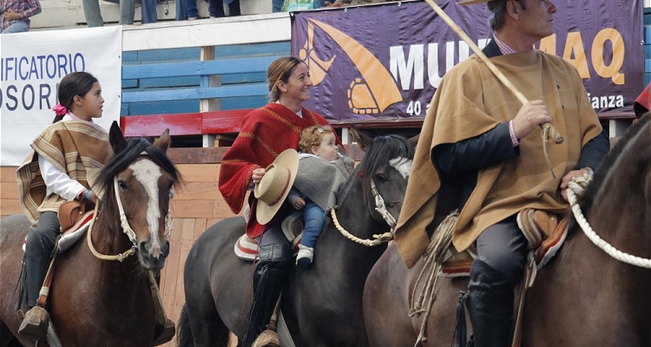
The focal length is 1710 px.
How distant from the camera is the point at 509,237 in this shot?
684cm

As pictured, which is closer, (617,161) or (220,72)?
(617,161)

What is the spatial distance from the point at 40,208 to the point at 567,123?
19.6 feet

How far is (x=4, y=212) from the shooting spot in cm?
1922

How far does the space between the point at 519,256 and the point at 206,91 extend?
12.0 meters

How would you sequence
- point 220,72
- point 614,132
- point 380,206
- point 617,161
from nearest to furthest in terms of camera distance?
point 617,161, point 380,206, point 614,132, point 220,72

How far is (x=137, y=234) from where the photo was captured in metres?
10.7

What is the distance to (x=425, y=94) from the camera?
15.3 m

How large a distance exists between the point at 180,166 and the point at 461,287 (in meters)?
9.68

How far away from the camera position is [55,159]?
39.9 ft

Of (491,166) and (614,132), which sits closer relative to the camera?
(491,166)

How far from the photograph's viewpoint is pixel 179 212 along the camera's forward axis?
1658cm

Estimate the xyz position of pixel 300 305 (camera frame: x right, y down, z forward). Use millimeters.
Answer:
(-156, 837, 10827)

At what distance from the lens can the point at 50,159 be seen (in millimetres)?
12117

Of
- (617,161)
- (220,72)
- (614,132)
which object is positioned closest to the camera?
(617,161)

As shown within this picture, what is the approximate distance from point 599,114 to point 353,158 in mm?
2479

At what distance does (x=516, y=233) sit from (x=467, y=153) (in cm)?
39

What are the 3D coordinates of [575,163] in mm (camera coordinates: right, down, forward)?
(1042, -42, 7152)

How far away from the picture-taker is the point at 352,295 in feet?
34.5

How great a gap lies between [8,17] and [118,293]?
11.5m

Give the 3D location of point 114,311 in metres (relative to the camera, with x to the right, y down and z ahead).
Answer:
(-1.43, 0.93, 11.56)

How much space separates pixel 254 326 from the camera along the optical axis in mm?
10886
